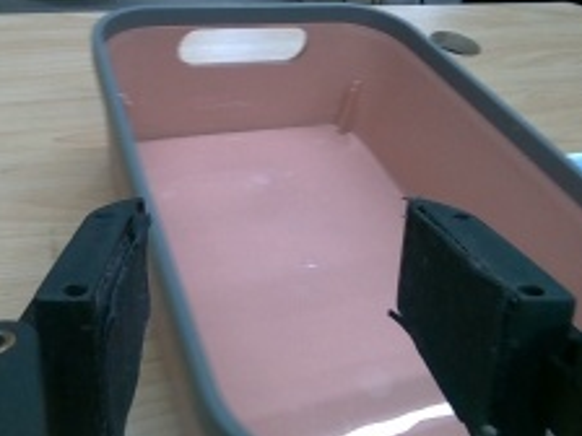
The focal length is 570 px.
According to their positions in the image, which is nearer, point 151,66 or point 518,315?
point 518,315

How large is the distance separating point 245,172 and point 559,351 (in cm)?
28.7

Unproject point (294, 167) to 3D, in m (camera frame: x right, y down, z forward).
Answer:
(0.001, -0.033, 0.366)

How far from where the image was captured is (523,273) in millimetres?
80

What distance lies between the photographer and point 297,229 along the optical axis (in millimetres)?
327

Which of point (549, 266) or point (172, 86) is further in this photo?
point (172, 86)

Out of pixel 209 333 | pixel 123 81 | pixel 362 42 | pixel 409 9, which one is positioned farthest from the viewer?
pixel 409 9

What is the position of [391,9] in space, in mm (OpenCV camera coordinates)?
(102, -218, 602)

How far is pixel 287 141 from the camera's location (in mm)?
386

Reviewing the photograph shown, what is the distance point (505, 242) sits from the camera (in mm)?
89

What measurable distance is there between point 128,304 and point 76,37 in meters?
0.419

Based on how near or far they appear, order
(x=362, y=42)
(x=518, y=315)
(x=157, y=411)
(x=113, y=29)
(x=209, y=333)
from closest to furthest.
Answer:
(x=518, y=315) < (x=157, y=411) < (x=209, y=333) < (x=113, y=29) < (x=362, y=42)

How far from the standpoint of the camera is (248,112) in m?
0.374

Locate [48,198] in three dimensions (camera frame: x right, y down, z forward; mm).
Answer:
(-138, -11, 304)

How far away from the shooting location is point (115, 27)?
294 mm

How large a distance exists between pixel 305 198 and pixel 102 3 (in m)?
1.627

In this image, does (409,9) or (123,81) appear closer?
(123,81)

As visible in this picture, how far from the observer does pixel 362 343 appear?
27.9cm

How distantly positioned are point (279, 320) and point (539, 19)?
0.542m

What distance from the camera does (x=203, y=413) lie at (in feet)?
0.477

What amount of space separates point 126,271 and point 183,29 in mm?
270

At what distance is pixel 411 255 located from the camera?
3.98 inches

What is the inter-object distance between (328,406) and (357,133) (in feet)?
0.685
